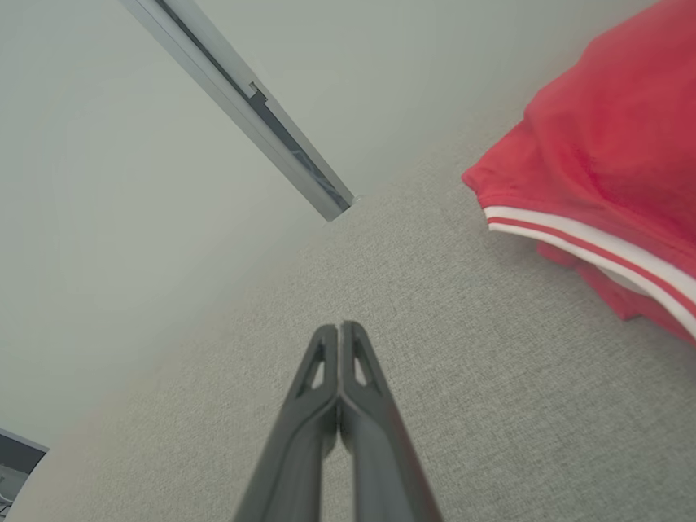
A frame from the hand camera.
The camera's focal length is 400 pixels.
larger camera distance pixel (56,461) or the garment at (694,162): Pixel (56,461).
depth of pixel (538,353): 0.20m.
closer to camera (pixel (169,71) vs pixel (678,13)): Pixel (678,13).
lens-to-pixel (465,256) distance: 0.28m.
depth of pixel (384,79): 0.68m.
